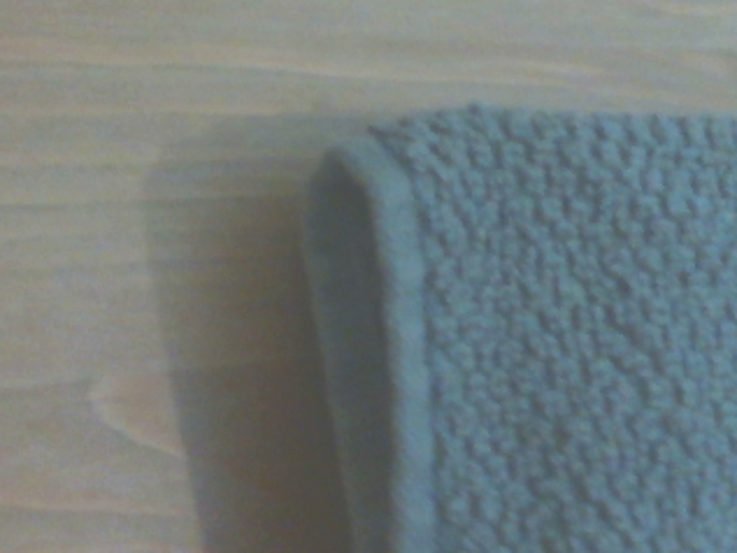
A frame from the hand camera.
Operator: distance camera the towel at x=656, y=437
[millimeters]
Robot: around 202 mm
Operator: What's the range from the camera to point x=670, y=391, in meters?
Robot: around 0.204 m
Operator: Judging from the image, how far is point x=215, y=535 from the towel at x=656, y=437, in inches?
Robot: around 2.5 in
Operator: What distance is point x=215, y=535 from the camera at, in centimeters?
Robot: around 18.5 cm
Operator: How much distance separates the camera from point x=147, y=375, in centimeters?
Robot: around 18.2 cm
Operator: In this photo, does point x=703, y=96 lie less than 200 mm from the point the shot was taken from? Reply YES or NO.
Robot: NO
